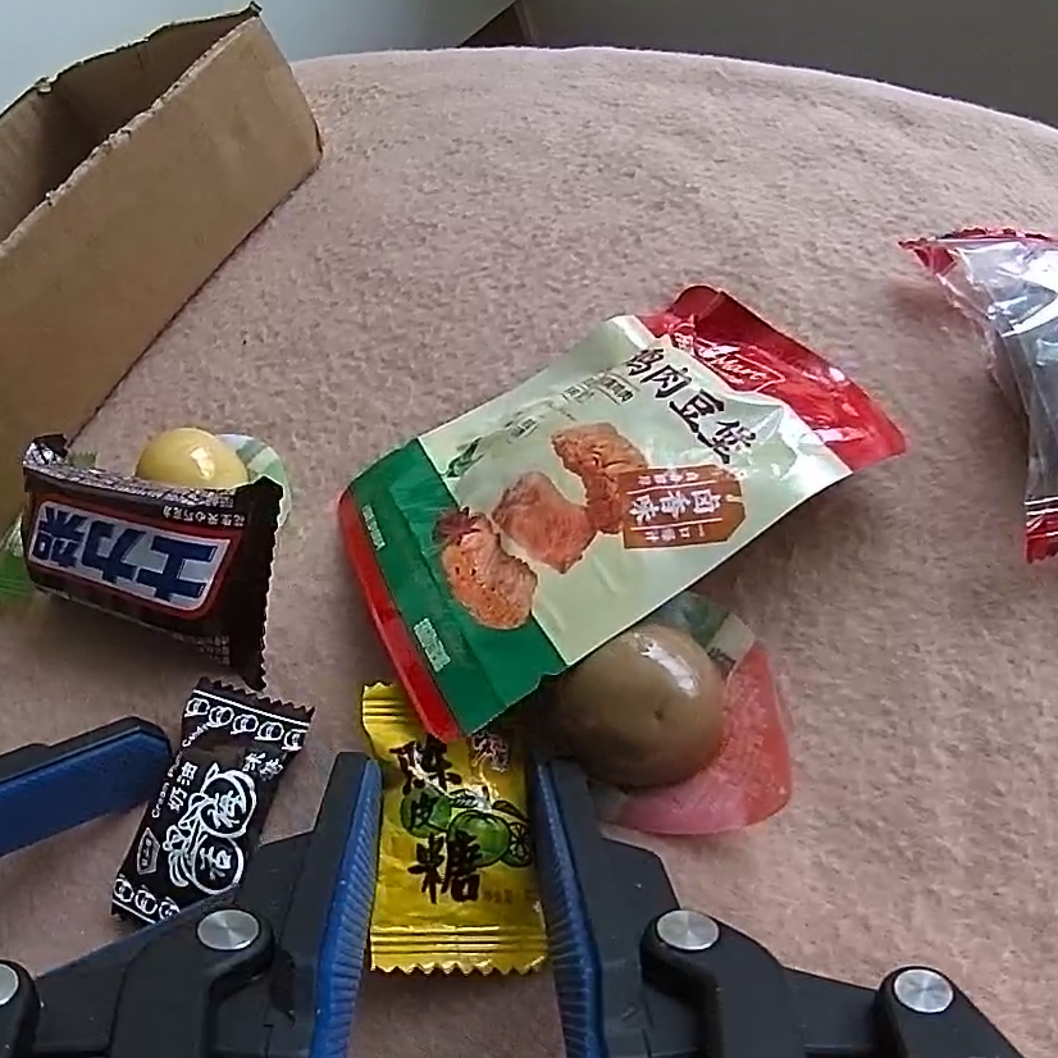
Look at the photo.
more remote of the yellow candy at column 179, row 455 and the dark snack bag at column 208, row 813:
the yellow candy
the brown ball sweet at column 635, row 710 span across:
25mm
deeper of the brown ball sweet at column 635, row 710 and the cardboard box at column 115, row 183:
the cardboard box
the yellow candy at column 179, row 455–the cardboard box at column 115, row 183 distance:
89mm
